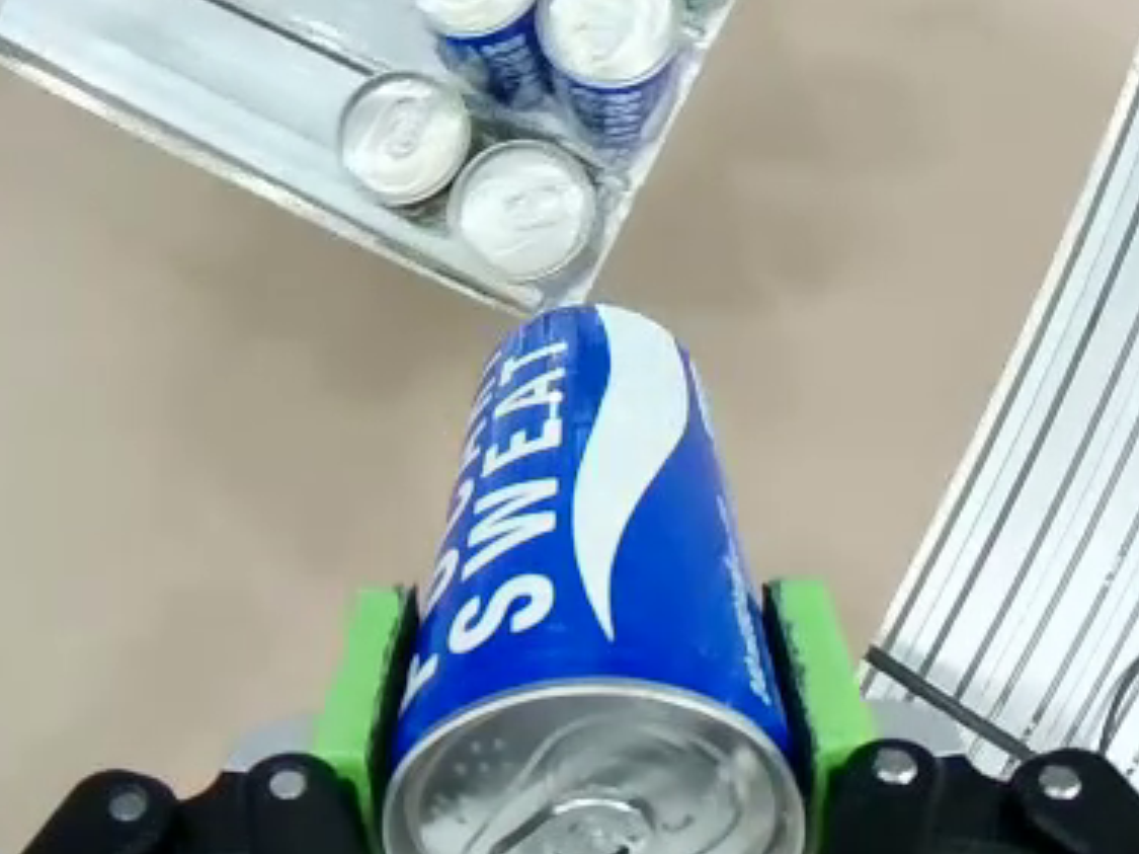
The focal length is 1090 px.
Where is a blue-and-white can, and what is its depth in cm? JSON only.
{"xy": [596, 797], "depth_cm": 11.2}
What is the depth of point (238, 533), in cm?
52.4
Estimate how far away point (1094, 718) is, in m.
0.64
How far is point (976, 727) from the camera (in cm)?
58.9
